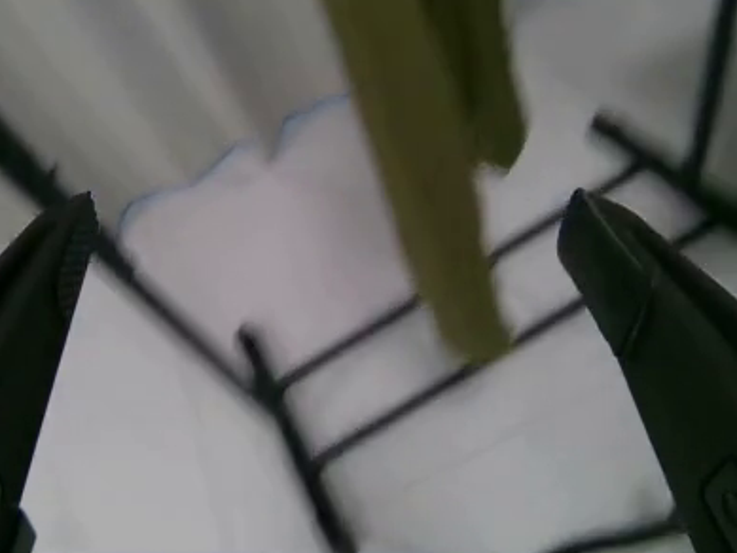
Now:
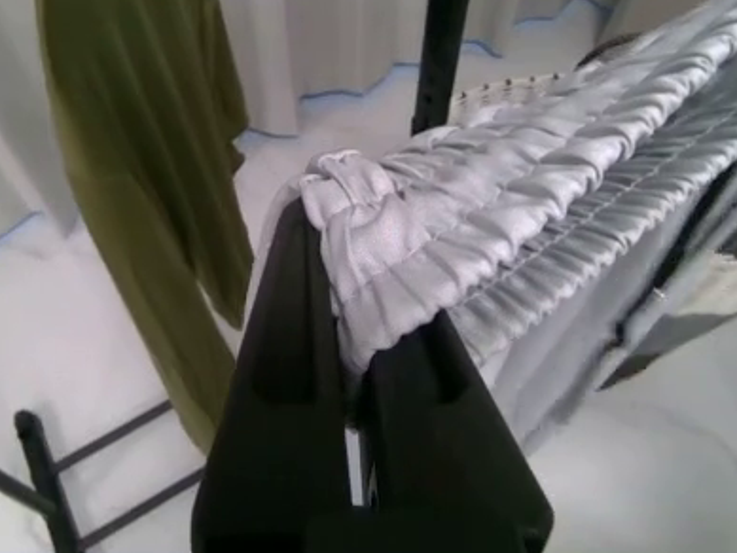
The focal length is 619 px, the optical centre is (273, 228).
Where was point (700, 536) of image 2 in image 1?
out of view
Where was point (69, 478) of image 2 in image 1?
[299, 391]
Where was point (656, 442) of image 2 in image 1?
out of view
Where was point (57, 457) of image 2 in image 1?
[282, 371]
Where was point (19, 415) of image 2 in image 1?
[242, 330]
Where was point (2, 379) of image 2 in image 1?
[221, 301]
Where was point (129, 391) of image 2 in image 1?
[354, 303]
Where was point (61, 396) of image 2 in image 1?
[282, 313]
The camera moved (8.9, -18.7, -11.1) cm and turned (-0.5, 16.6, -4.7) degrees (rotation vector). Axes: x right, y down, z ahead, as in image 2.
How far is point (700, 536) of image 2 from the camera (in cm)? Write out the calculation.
Same point in image 1: out of view, so can't triangulate
Depth by eye ≈ 91.8 cm
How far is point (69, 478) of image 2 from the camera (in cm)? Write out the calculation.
Same point in image 1: (299, 391)
Lens distortion: small
With the camera's turn undone = (299, 391) rotated by (0.5, -16.6, 4.7) degrees = (103, 385)
Parallax in y = 385 − 478 = -93 px
Pixels from centre = 385 − 228 = 157 px
Depth = (focal length × move down − pixels from centre × move ahead) / parallax = (619 × (-18.7) − 157 × (-11.1)) / (-93) = (-11575.3 − (-1742.7)) / (-93) = -9832.6 / (-93) = 105.7 cm
